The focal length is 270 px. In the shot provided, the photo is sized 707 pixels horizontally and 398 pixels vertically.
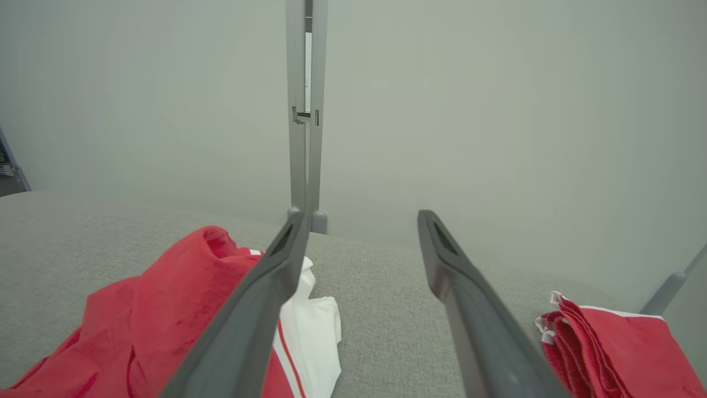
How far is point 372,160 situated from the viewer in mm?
645

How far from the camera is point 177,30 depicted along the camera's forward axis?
0.59 m

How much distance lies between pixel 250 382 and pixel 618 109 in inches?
29.64

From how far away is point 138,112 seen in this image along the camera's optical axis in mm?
687

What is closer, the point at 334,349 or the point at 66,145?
the point at 334,349

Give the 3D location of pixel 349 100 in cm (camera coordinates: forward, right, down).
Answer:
(59.5, -0.4, -21.2)

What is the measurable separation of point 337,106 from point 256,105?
0.19 meters

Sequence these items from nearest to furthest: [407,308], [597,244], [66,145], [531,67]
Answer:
1. [407,308]
2. [531,67]
3. [597,244]
4. [66,145]

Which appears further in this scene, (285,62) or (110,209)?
(285,62)

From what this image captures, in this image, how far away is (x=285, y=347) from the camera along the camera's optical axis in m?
0.20

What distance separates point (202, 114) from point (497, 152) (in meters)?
0.69

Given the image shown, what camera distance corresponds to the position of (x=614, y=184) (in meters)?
0.58

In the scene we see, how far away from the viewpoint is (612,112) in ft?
1.72

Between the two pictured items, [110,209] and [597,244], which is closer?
[110,209]

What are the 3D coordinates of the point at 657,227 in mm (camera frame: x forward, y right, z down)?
(607, 722, 70)

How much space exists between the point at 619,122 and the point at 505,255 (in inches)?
14.66

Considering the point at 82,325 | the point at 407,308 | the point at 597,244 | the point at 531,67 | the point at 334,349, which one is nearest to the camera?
the point at 82,325

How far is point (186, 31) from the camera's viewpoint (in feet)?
1.92

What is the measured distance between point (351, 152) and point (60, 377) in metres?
0.57

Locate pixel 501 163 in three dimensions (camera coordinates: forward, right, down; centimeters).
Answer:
(60.0, 33.2, -7.5)

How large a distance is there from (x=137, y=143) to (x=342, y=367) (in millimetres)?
813

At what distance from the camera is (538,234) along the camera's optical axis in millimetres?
659

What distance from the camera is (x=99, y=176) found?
79.6 cm
